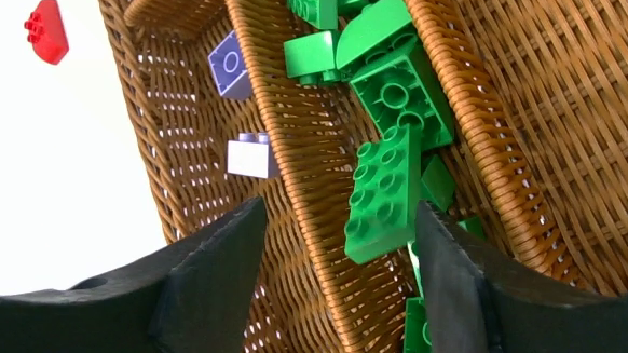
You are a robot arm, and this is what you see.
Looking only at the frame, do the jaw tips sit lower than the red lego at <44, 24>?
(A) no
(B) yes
(B) yes
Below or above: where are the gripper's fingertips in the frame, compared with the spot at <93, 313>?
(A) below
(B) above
(B) above
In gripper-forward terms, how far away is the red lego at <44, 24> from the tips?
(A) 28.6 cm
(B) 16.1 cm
(A) 28.6 cm
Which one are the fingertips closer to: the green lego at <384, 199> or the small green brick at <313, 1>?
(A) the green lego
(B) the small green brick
(A) the green lego
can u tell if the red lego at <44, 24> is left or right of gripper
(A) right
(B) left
(B) left
